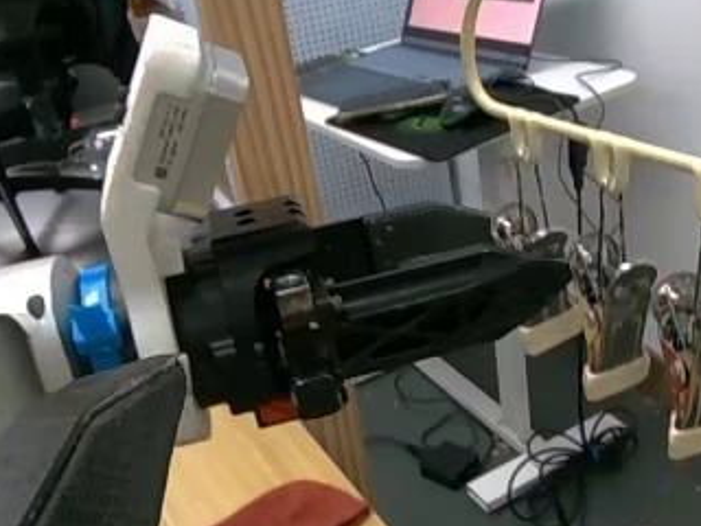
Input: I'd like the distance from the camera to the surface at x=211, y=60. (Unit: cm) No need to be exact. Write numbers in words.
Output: Twenty-one centimetres
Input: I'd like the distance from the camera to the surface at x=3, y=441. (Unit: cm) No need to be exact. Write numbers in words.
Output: Eight centimetres
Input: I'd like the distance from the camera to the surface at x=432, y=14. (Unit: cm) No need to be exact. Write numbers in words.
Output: One hundred forty-four centimetres
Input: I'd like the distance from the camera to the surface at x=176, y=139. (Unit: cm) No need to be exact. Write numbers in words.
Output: Twenty-one centimetres
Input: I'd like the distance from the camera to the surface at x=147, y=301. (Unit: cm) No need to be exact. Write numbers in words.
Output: Twenty-three centimetres
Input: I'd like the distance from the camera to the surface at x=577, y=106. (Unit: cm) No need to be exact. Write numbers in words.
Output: One hundred ten centimetres
